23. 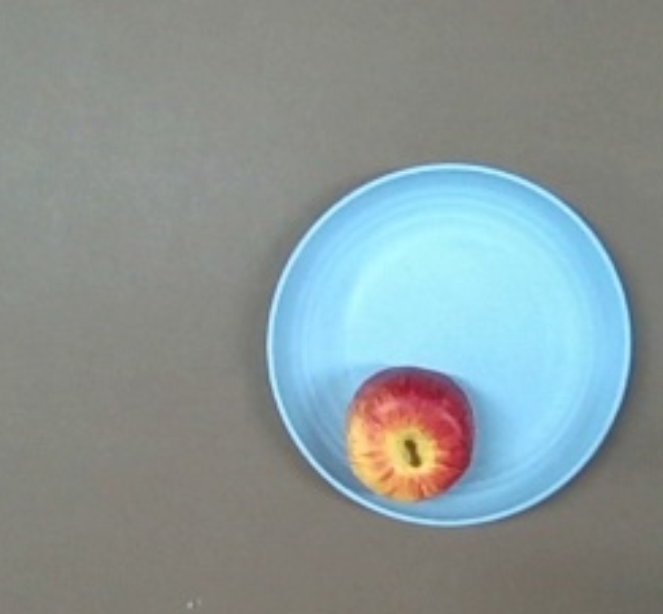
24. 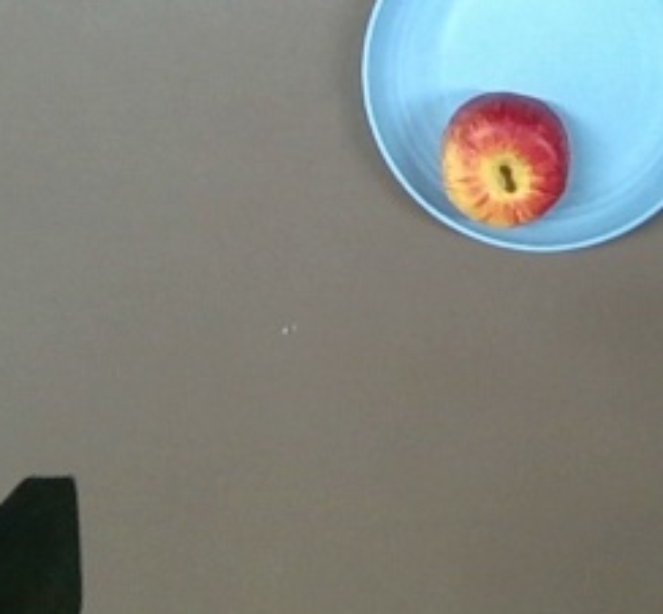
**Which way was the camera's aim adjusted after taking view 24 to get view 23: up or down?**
Up

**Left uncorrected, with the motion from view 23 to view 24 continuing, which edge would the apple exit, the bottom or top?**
Top

